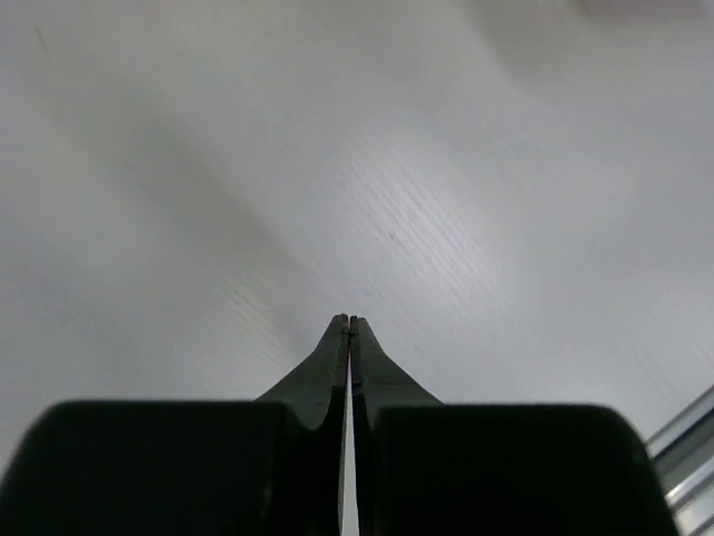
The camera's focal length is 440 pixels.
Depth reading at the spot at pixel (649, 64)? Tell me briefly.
I'd estimate 9.1 inches.
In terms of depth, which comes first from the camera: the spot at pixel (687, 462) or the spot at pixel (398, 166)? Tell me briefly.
Should be the spot at pixel (398, 166).
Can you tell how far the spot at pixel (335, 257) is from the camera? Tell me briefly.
The spot at pixel (335, 257) sits about 9.1 inches away.
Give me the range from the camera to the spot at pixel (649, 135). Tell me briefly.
The camera is 9.4 inches from the spot at pixel (649, 135).
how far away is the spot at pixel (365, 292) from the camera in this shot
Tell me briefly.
Close to 9.3 inches.
